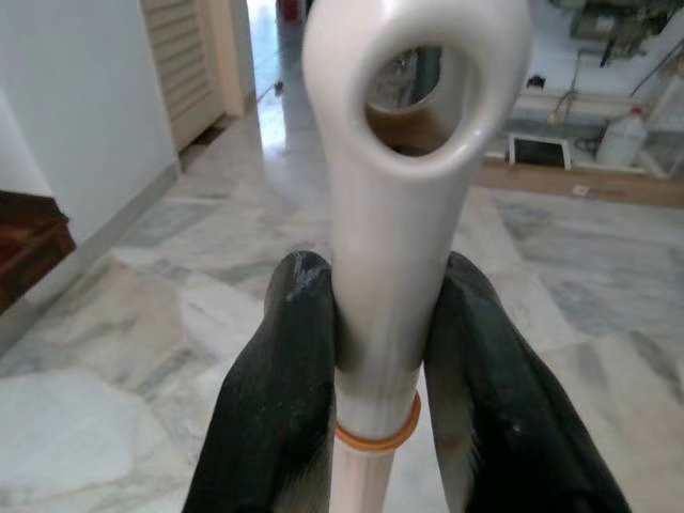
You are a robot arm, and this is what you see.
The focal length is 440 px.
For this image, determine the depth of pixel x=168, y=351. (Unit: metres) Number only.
0.981
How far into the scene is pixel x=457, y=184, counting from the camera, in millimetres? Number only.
65
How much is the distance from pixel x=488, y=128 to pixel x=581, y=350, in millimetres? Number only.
1113
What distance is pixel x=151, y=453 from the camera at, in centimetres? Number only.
81.5
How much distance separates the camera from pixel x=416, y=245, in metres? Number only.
0.069
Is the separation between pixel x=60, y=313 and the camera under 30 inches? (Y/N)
N
